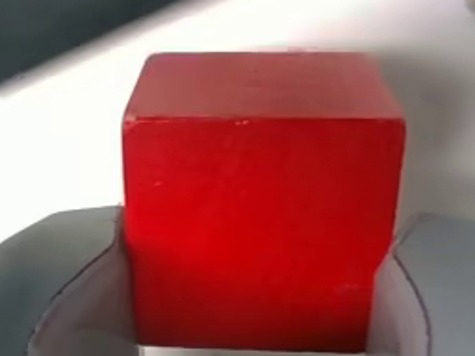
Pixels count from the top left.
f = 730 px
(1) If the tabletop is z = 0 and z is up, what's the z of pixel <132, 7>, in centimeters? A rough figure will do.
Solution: Roughly 0 cm
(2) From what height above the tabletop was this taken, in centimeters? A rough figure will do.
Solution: Roughly 17 cm
